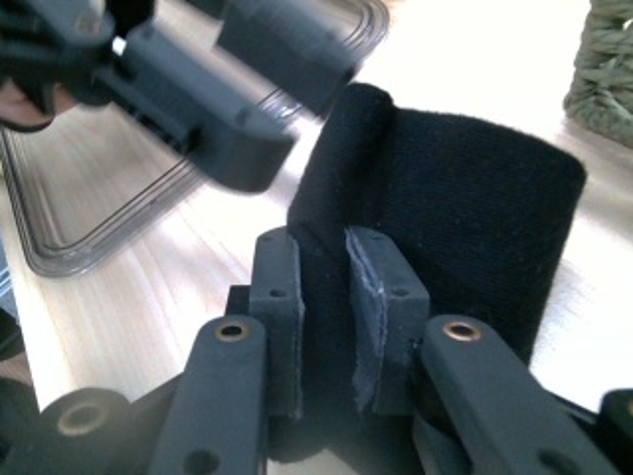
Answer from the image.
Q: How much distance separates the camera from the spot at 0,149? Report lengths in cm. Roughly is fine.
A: 24 cm
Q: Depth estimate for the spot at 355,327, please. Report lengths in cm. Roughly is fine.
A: 9 cm
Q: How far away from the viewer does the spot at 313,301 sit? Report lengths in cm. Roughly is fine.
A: 9 cm
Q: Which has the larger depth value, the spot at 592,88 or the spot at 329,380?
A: the spot at 592,88
